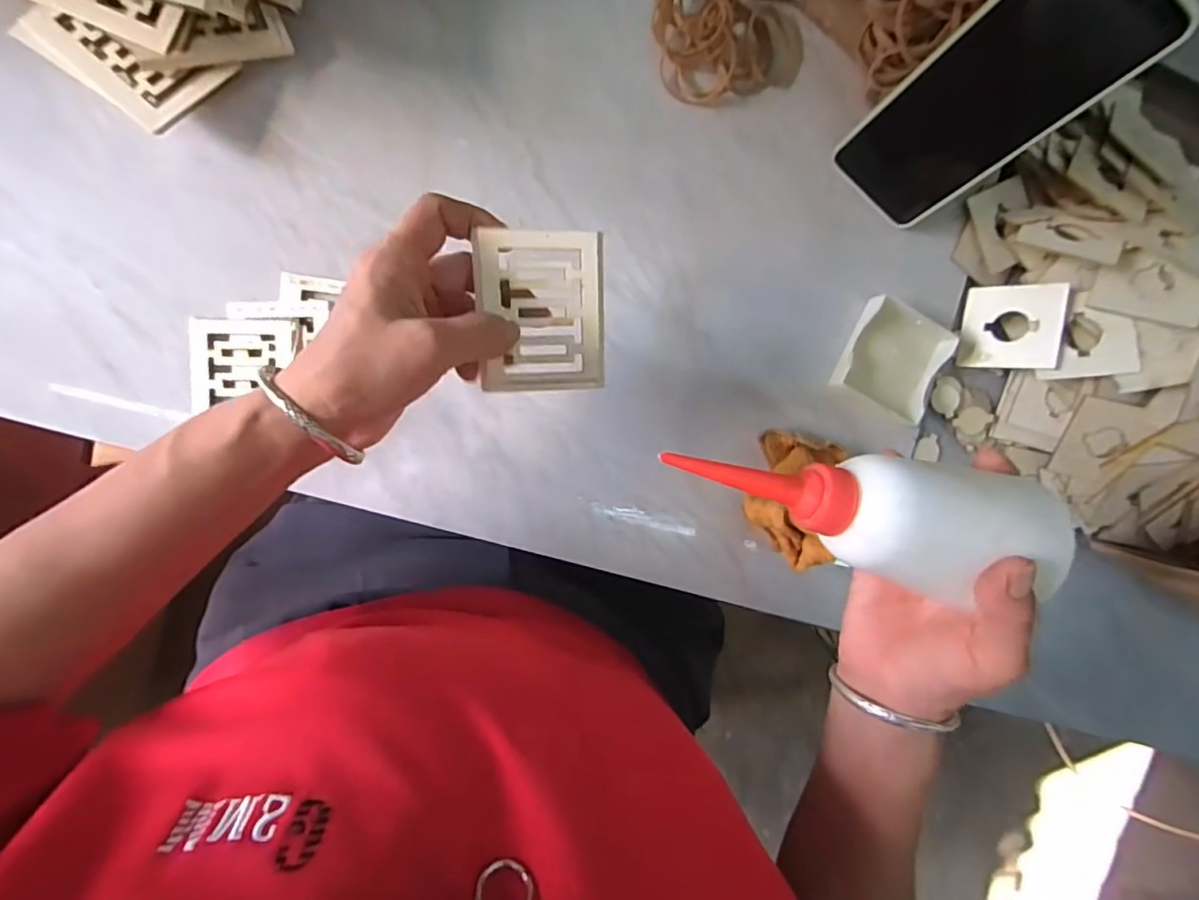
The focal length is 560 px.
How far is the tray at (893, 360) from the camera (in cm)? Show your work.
Edge pixels: (917, 310), (872, 401)
Real size ≈ 7.6 cm
Apparent size = √((917 − 872)² + (401 − 310)²) = 102 px
Distance from the camera = focal length × real size ÷ apparent size = 560 × 7.6 ÷ 102 = 41.7 cm
